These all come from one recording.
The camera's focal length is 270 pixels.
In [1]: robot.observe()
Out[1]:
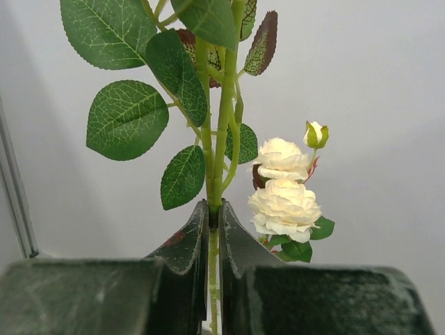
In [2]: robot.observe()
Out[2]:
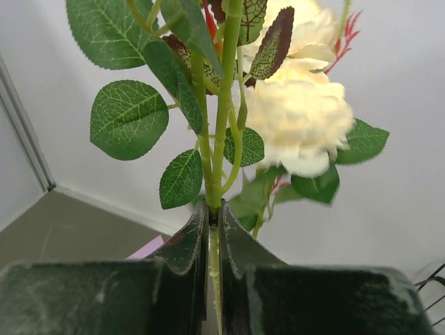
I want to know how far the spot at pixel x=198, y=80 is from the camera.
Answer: approximately 11 centimeters
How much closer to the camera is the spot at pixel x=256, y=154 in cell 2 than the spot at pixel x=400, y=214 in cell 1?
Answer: 30 centimeters
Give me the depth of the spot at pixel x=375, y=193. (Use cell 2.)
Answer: approximately 47 centimeters
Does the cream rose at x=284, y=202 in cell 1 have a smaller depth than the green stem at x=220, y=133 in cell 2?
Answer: no
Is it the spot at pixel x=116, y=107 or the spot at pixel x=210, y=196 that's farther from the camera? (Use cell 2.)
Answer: the spot at pixel x=210, y=196
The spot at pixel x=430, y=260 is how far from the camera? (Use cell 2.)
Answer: approximately 52 centimeters
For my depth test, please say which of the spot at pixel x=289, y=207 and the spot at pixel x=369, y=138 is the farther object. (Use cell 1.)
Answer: the spot at pixel x=369, y=138
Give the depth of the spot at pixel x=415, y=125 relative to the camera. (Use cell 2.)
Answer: approximately 39 centimeters
